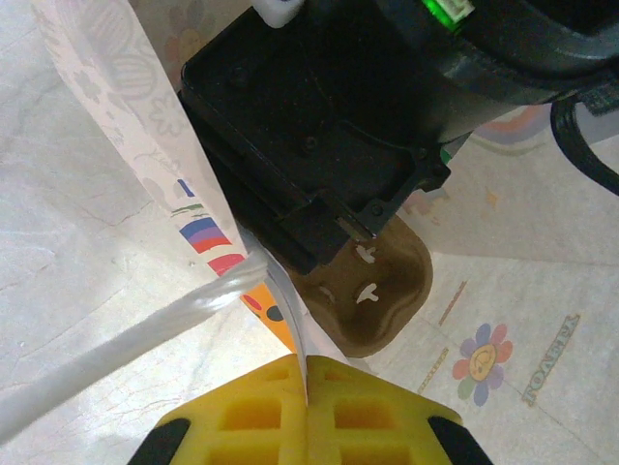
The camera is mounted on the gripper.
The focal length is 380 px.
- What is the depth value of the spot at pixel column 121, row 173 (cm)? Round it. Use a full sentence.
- The camera is separated from the spot at pixel column 121, row 173 by 31 centimetres.
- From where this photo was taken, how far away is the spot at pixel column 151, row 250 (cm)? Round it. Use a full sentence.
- The z-distance from the camera to the spot at pixel column 151, row 250 is 31 centimetres.
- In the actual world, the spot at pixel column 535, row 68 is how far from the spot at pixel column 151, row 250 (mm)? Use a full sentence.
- From the spot at pixel column 535, row 68 to the spot at pixel column 151, row 250 it is 292 millimetres.
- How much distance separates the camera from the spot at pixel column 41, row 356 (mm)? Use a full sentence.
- The spot at pixel column 41, row 356 is at a depth of 288 millimetres.
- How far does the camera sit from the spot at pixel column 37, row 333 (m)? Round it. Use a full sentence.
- Seen from the camera, the spot at pixel column 37, row 333 lies at a depth of 0.29 metres.
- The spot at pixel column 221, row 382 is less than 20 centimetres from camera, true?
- No
